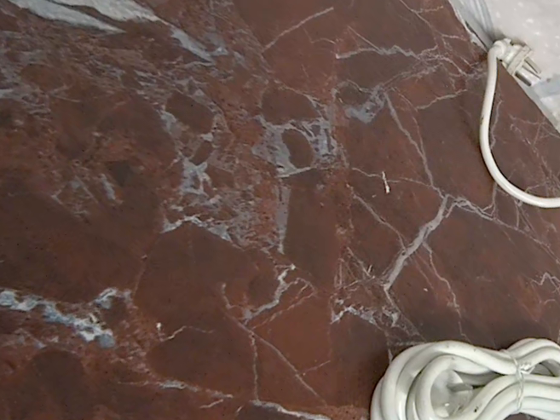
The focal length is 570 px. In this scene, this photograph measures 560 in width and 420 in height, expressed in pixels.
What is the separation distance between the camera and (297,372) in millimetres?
278

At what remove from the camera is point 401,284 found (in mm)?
323

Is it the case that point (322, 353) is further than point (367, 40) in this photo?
No

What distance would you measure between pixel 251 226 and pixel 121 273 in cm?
5.7

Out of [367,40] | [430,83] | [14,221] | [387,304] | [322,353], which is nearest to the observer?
[14,221]

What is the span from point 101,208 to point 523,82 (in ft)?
1.110

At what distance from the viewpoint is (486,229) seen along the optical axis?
0.373 metres

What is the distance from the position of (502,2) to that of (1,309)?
0.376 metres

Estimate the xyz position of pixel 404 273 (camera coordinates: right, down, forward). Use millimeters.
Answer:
(72, 34, 326)

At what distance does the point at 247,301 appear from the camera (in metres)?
0.272

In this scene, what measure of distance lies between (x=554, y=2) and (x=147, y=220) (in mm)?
337

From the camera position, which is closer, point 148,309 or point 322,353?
point 148,309

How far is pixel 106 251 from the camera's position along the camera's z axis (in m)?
0.247

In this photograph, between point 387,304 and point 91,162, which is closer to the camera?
point 91,162

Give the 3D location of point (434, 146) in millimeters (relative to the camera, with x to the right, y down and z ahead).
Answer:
(99, -38, 360)

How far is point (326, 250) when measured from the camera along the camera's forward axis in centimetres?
30.0

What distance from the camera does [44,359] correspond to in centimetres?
23.0

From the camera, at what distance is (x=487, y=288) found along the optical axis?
363mm

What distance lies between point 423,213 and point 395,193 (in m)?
0.025

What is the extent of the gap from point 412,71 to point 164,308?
0.672 ft

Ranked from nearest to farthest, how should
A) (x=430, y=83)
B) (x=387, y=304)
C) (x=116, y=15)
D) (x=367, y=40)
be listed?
(x=116, y=15), (x=387, y=304), (x=367, y=40), (x=430, y=83)

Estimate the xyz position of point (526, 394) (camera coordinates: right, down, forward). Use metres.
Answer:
(0.147, 0.105, 0.324)

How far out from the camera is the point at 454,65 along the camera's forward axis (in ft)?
1.271
